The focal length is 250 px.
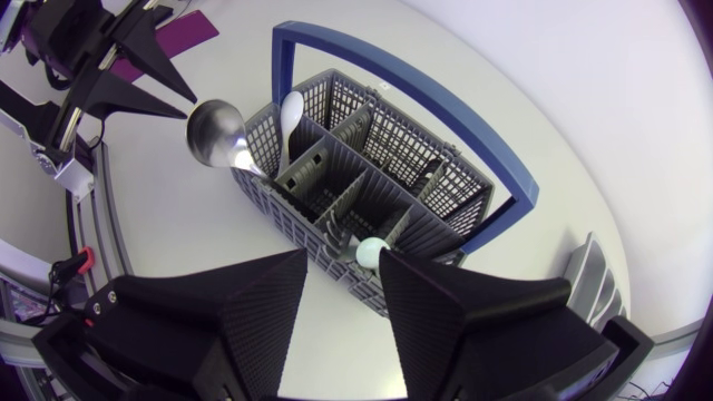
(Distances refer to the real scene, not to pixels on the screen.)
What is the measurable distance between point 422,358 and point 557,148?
625 millimetres

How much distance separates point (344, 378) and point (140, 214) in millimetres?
349

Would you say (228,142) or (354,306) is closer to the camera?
(228,142)

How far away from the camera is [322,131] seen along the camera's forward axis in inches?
9.07

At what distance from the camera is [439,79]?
1.535 feet

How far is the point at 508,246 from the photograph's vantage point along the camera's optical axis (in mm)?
324

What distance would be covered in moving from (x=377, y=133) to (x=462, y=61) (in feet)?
1.392

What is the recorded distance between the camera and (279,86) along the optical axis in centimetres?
21.2

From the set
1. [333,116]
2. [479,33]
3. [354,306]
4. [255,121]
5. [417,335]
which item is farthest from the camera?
[479,33]

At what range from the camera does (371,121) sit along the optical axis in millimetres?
278

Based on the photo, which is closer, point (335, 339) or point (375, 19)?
point (335, 339)

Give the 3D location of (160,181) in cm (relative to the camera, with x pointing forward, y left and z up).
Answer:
(30.3, 27.5, 1.0)

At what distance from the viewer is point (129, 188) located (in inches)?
11.38

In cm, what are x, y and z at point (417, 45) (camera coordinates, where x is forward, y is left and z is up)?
(52.0, -16.9, 34.1)

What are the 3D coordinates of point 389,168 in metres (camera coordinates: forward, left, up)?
(0.308, -0.053, 0.023)

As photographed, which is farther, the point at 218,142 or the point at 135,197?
the point at 135,197

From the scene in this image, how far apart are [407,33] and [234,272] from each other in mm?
651

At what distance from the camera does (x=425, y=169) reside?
0.256m

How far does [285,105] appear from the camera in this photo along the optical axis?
227 mm

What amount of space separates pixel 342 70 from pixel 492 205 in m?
0.354

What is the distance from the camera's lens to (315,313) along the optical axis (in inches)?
10.29

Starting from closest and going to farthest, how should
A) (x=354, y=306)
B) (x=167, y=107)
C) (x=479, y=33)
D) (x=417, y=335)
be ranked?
1. (x=417, y=335)
2. (x=167, y=107)
3. (x=354, y=306)
4. (x=479, y=33)

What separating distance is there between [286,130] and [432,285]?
0.204 m
